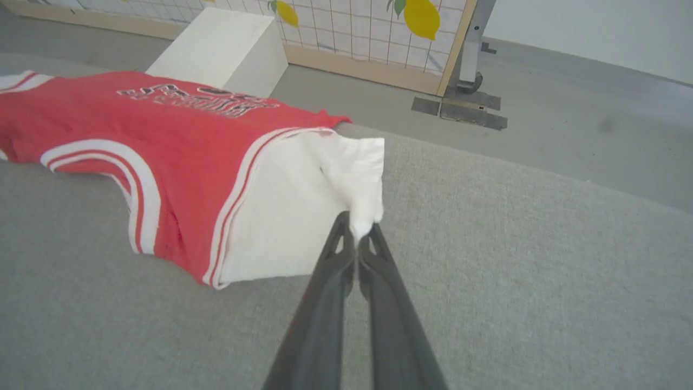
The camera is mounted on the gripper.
The camera sees point column 647, row 121 at a depth of 70.6 cm.
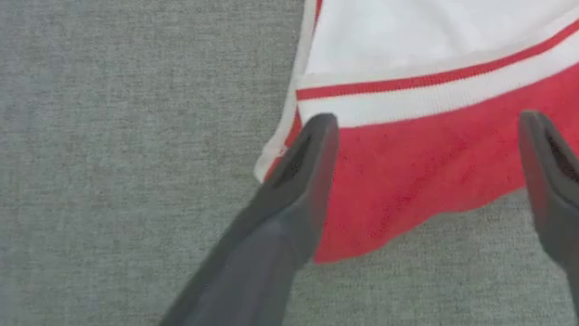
The camera sees point column 315, row 130 at a depth of 10.2 cm.
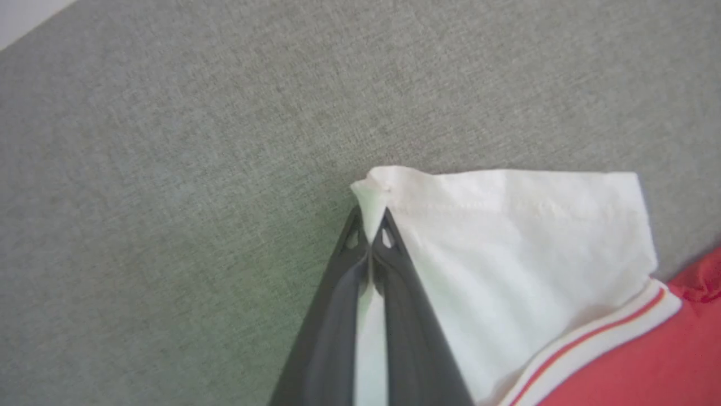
The camera sees point column 223, row 354 at a depth of 11.4 cm.
